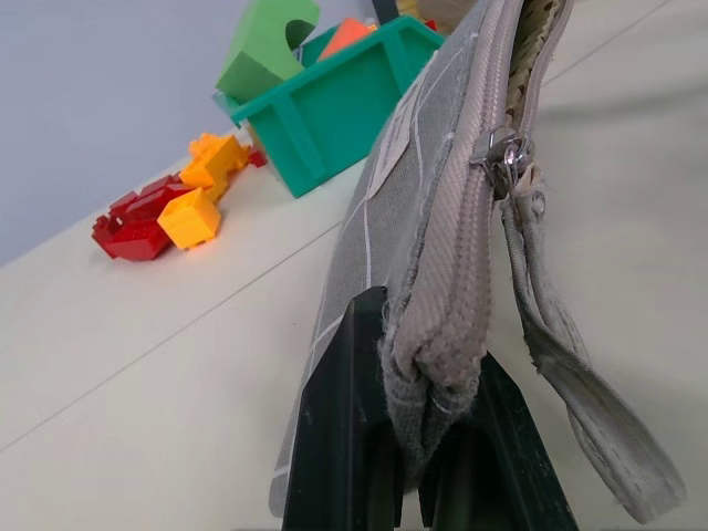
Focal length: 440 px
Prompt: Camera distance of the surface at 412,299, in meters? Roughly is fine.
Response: 0.06m

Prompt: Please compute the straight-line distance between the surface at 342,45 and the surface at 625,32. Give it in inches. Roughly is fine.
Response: 8in

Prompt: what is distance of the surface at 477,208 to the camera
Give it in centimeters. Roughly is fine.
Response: 7cm

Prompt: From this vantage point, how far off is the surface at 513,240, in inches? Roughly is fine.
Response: 3in

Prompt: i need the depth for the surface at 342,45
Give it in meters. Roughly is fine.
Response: 0.32m

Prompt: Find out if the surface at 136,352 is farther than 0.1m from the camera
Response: Yep

